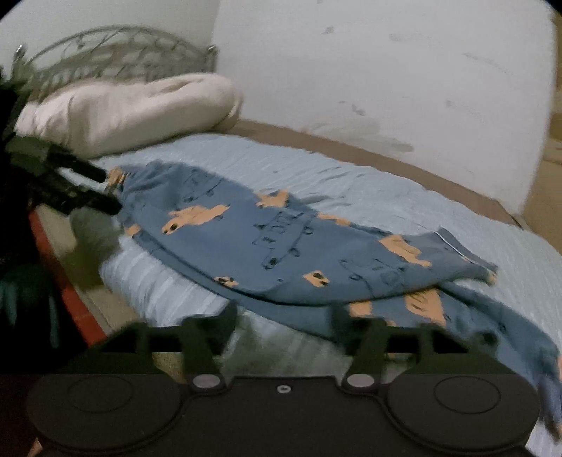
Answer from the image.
Give the pixel coordinates of the cream rolled blanket. -> (134,109)
From where this photo was taken, how far away is the surface at (300,299) in centimeters? -> ~19.9 cm
closer one? the surface at (457,158) / the surface at (345,423) -> the surface at (345,423)
checking depth order, the surface at (99,93) or the metal headboard at (105,56) nearer the camera? -> the surface at (99,93)
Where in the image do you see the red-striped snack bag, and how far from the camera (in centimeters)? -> No red-striped snack bag in view, so I can't say.
